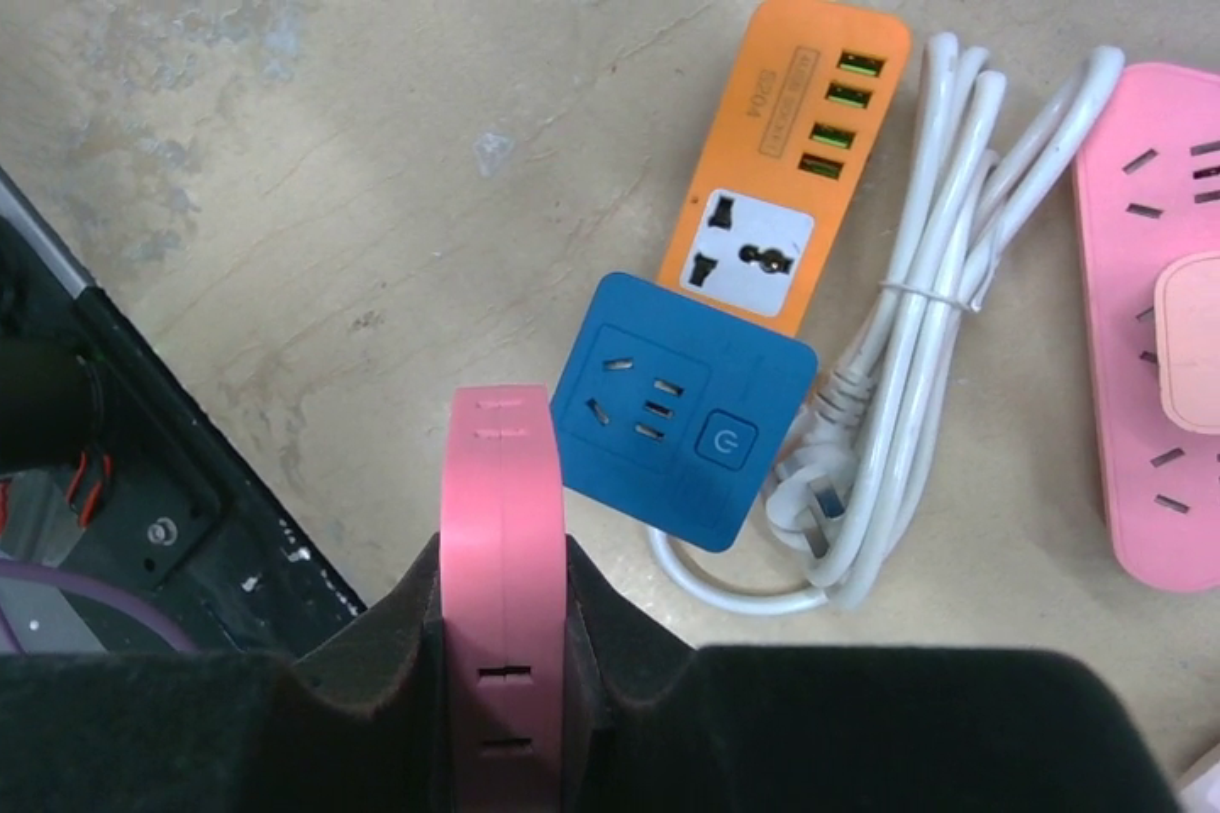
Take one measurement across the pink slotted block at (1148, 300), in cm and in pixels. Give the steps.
Actual size ~ 14.6 cm
Edges: (1148, 65), (1148, 583)
Apparent size = 583 - 65 = 518 px
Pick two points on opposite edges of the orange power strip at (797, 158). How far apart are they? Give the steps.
Actual size ~ 4.8 cm
Edges: (712, 125), (856, 182)
Apparent size = sqrt((856 - 712)**2 + (182 - 125)**2) = 155 px
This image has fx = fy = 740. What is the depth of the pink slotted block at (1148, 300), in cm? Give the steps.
Distance = focal length * actual size / apparent size = 740 * 14.6 / 518 = 20.9 cm
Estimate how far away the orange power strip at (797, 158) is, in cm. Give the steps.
Distance = focal length * actual size / apparent size = 740 * 4.8 / 155 = 22.9 cm
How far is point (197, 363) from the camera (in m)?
0.34
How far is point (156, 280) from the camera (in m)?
0.35
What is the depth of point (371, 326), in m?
0.31
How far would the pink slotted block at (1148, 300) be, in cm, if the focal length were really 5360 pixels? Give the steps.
Distance = focal length * actual size / apparent size = 5360 * 14.6 / 518 = 151.1 cm
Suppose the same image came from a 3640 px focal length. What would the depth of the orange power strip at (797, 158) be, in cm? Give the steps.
Distance = focal length * actual size / apparent size = 3640 * 4.8 / 155 = 112.7 cm
